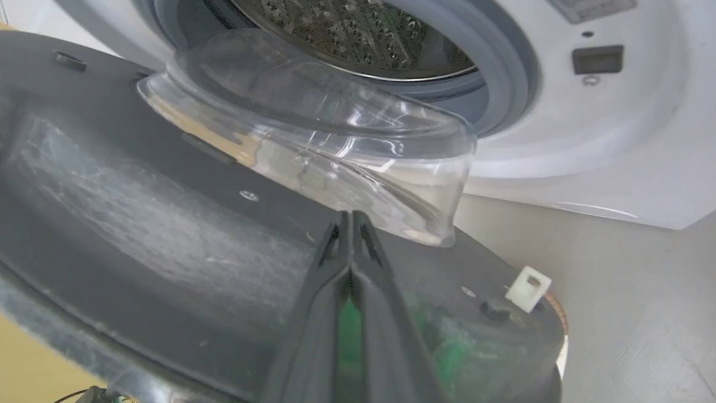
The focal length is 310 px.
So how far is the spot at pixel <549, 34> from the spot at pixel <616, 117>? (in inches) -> 3.5 inches
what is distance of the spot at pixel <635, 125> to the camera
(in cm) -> 18.9 centimetres
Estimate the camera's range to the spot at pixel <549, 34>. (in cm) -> 14.4 centimetres
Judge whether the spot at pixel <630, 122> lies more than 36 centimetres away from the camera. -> no
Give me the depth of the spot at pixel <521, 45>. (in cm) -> 15.9 centimetres
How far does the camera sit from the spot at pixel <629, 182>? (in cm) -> 27.8 centimetres
